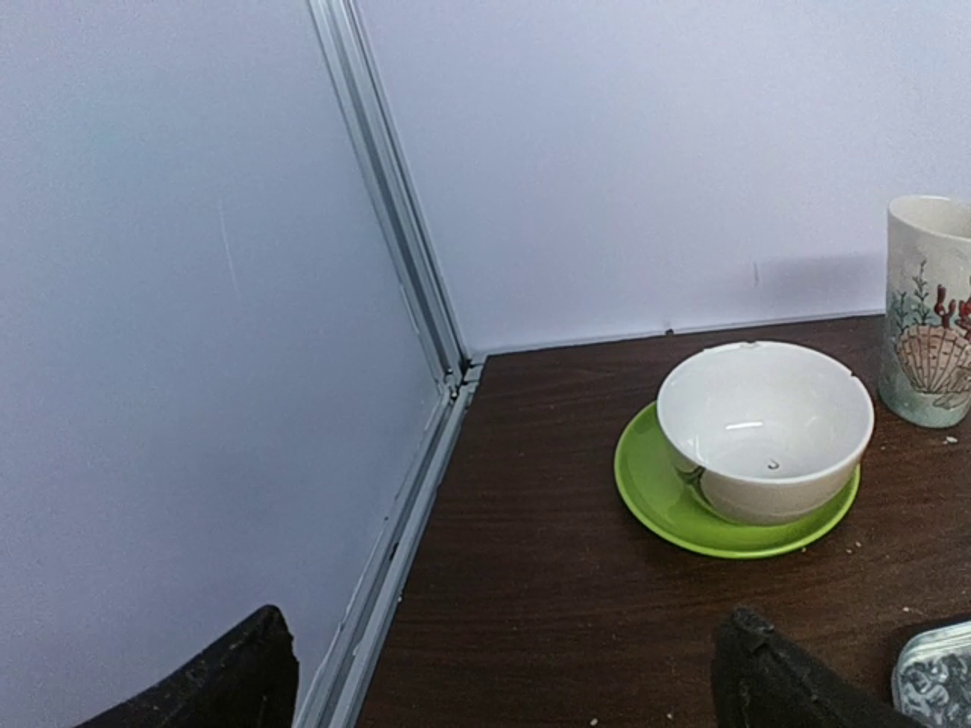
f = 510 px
Question: On which side, left or right, of the fingers is the shell-pattern mug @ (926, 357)? Tell me briefly.
Answer: Looks like right.

Question: How far must I push the gripper forward so the fingertips line up with the shell-pattern mug, in centimeters? Tell me briefly.
Answer: 16.5 cm in the pointing direction.

Question: What distance is the green saucer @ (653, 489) from the robot's fingertips, in centimeters? Tell me briefly.
Answer: Looks like 21.0 cm.

